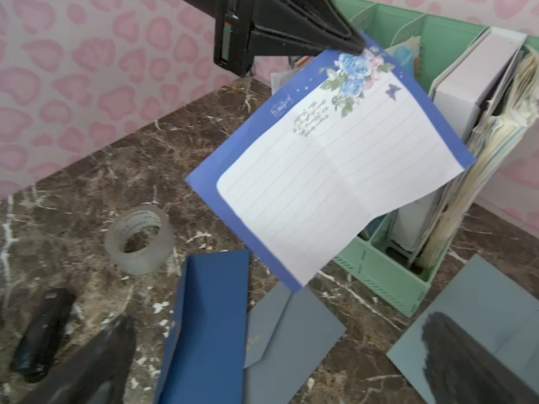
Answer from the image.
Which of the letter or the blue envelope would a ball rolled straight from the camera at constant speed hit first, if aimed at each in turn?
the letter
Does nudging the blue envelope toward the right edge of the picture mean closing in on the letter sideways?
yes
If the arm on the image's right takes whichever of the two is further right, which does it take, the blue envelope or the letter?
the letter
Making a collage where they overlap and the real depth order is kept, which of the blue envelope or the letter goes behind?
the blue envelope
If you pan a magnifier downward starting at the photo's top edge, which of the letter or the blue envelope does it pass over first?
the letter
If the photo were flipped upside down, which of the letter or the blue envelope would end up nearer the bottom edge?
the letter
